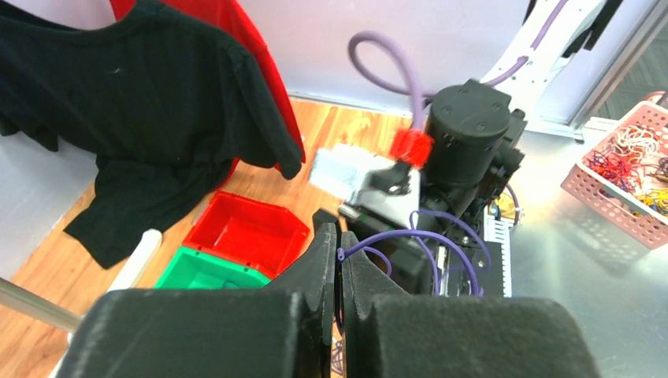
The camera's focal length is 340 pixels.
Let me know the depth of point (415, 215).
Answer: 25.5 centimetres
depth of point (579, 77)
Answer: 73.6 centimetres
From where this photo was taken, how far away is point (255, 241)?
Answer: 64.6 centimetres
depth from camera for point (637, 24)
Answer: 62.8 centimetres
Distance, point (90, 188) to point (397, 291)?
Answer: 83.9 centimetres
Let me check the distance from point (381, 339) to point (637, 24).
Answer: 87.4 centimetres
